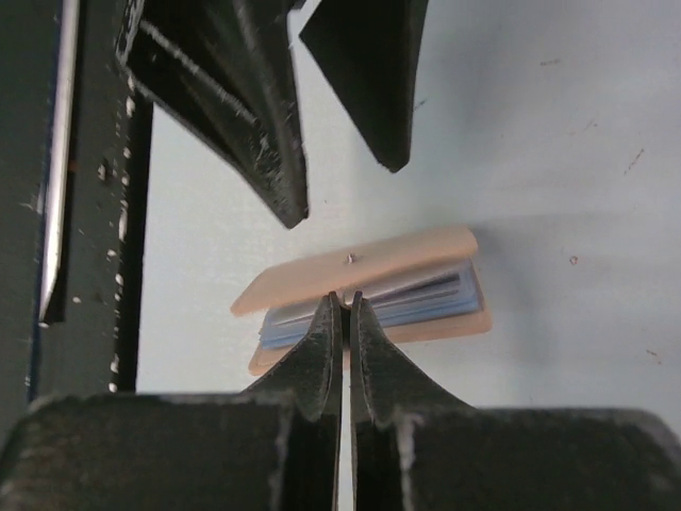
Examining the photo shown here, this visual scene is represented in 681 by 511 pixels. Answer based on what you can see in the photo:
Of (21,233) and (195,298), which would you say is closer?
(195,298)

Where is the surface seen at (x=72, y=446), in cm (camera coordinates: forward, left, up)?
(3.1, 1.8, -1.3)

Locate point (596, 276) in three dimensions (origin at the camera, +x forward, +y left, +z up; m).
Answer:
(0.225, -0.128, -0.010)

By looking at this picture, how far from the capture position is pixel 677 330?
0.704 ft

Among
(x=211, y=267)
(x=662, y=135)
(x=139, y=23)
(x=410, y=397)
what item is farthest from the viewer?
(x=211, y=267)

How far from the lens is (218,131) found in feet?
0.537

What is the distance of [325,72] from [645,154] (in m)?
0.164

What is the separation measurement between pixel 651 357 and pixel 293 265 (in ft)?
0.604

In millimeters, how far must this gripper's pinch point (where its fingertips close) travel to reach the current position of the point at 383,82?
101

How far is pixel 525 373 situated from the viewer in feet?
0.753

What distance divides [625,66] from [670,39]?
25 millimetres

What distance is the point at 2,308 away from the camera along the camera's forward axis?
0.303 meters

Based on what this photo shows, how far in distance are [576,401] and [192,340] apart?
21.3 centimetres

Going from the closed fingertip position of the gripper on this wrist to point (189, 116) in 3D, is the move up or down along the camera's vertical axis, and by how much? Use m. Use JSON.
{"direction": "up", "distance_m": 0.066}

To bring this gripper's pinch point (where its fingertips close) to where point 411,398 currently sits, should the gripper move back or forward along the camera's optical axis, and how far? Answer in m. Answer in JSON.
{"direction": "back", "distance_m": 0.076}

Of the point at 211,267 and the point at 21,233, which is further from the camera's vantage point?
the point at 21,233

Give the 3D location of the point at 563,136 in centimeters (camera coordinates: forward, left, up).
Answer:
(23.4, -11.6, 6.1)

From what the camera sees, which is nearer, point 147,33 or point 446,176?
point 147,33

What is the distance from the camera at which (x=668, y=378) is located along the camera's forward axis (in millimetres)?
214

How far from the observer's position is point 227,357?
0.269m

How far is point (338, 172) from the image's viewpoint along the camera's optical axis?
0.261m

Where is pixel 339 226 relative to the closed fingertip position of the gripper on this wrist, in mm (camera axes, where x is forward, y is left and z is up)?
(109, 2, 33)

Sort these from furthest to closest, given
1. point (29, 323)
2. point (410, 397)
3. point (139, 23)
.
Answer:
point (29, 323)
point (139, 23)
point (410, 397)

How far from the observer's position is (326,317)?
124 mm

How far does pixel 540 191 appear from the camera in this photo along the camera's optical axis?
0.769ft

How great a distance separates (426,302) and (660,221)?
0.138 m

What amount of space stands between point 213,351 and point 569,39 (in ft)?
0.858
